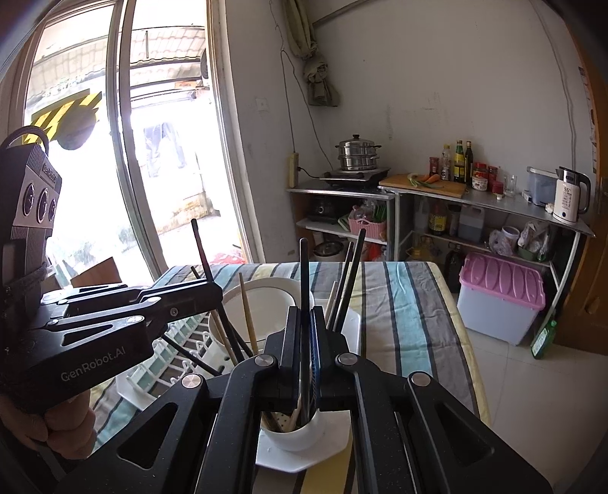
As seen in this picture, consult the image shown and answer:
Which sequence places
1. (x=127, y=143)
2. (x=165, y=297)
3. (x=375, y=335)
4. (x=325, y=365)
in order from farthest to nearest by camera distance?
(x=127, y=143), (x=375, y=335), (x=165, y=297), (x=325, y=365)

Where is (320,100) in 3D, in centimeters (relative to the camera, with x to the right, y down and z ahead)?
(13.6, -113.9, 145.8)

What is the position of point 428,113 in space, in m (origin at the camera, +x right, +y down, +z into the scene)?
(0.793, -0.892, 1.113)

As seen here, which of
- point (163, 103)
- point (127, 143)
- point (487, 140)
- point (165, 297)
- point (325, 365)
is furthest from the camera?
point (163, 103)

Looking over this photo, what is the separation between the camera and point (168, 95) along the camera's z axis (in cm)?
214.0

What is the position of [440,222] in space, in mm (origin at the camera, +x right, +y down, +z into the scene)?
(844, -198, 1236)

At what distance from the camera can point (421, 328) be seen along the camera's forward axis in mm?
334

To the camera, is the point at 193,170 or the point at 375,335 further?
the point at 193,170

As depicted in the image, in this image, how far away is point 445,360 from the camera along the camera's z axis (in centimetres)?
26.8

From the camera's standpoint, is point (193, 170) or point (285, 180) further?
point (193, 170)

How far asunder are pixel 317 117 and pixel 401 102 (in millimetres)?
637

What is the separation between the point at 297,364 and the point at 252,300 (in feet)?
0.972

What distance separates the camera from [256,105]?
1196 millimetres

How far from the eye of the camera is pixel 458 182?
3.485 ft

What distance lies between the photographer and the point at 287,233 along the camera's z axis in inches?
64.81

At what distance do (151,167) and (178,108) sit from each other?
890 millimetres

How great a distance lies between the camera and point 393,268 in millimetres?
499

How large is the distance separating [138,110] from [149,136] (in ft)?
1.427

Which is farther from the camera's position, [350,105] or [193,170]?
[193,170]

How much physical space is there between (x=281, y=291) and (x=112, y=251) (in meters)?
1.159

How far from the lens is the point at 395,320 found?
36.4 cm

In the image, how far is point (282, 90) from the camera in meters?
1.264

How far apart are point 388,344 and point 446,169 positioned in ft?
4.259
